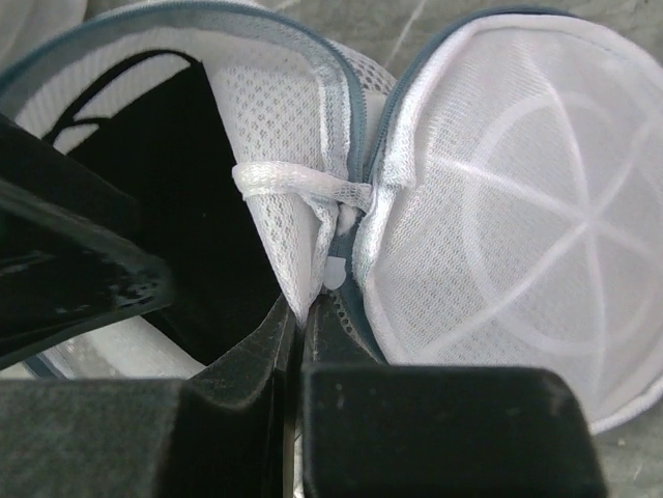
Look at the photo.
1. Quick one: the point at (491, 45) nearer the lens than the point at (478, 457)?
No
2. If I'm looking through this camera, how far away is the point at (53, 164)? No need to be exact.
16 cm
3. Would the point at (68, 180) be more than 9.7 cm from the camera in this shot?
Yes
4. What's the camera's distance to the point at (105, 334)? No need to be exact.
16 cm
